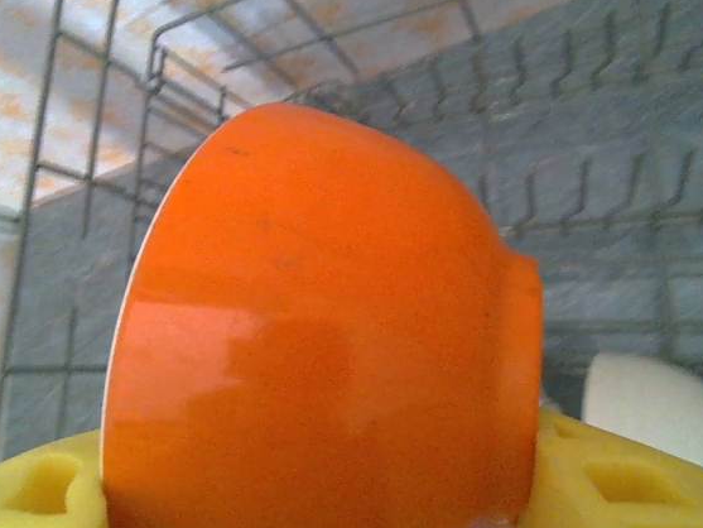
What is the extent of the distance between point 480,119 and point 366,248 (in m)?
0.377

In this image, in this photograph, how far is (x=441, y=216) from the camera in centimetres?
8.5

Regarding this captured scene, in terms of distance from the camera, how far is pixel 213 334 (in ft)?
0.219

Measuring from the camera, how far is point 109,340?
1.929ft

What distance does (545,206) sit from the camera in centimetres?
37.9

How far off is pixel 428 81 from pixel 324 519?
1.429 ft

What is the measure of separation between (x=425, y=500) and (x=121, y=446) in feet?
0.146

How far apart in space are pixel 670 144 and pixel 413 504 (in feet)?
1.204

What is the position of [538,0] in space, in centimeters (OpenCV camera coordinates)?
(15.5, -21.9, 40.4)

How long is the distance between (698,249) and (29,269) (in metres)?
0.790

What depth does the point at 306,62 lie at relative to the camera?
1.544 ft

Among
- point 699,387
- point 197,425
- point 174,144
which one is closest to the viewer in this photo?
point 197,425

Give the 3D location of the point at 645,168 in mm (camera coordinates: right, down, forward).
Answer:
(210, -68, 352)

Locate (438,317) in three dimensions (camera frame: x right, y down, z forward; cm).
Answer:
(1.3, 0.8, 7.6)

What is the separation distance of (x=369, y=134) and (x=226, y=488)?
0.218ft

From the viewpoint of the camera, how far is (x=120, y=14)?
0.398 m

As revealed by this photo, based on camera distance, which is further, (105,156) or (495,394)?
(105,156)

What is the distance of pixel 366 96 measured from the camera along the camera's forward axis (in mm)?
478

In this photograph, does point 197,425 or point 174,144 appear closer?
point 197,425

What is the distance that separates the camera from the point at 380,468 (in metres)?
0.072

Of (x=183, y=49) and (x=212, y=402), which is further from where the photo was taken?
(x=183, y=49)

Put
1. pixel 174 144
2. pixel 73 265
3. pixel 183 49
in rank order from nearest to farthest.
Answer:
pixel 183 49 → pixel 174 144 → pixel 73 265

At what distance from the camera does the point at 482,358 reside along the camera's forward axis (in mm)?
78
